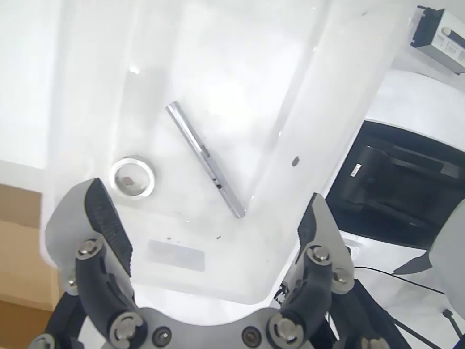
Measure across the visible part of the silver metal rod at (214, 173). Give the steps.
True span: about 15.4 cm
Edge pixels: (171, 103), (241, 217)
Span in pixels = sqrt((241 - 171)^2 + (217 - 103)^2) = 134 px
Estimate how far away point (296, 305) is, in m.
0.067
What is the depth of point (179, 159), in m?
0.241
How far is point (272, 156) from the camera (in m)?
0.244
